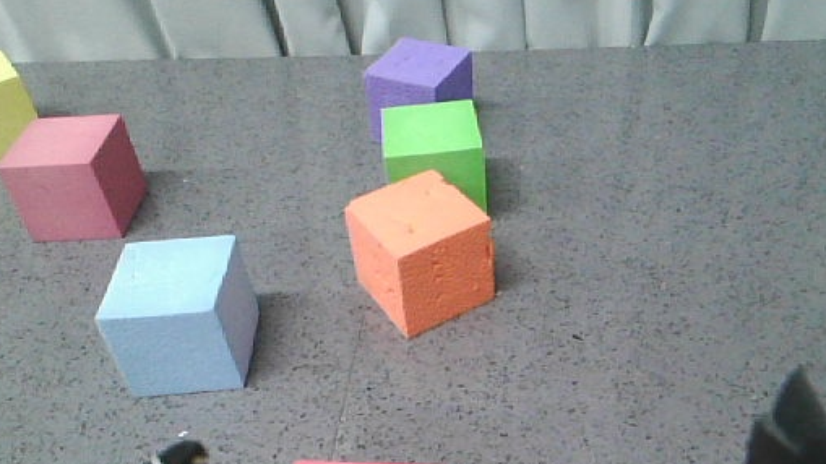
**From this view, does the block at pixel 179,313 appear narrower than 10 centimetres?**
yes

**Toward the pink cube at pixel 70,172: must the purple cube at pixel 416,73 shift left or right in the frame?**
left

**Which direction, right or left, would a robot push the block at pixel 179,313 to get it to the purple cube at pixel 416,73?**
right

